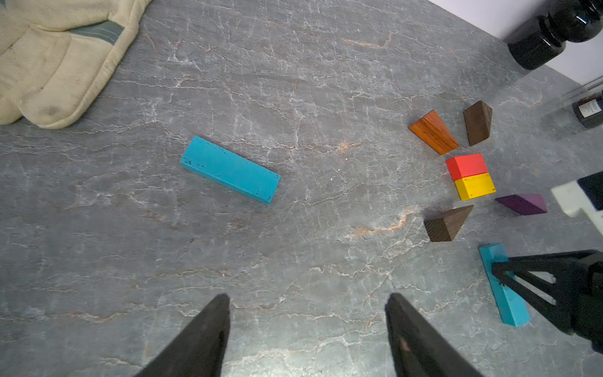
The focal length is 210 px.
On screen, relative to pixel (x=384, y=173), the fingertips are lower.
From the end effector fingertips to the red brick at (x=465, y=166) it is 0.32 meters.
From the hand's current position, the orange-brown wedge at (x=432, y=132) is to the right.
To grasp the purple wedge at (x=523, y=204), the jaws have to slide right.
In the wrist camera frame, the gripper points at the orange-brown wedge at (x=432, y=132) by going up.
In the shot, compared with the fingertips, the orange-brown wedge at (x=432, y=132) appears higher.
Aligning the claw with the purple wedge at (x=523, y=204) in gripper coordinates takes 0.33 meters to the right and 0.08 meters down.
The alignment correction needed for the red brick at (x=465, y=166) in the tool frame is 0.23 meters to the right and 0.03 meters down.
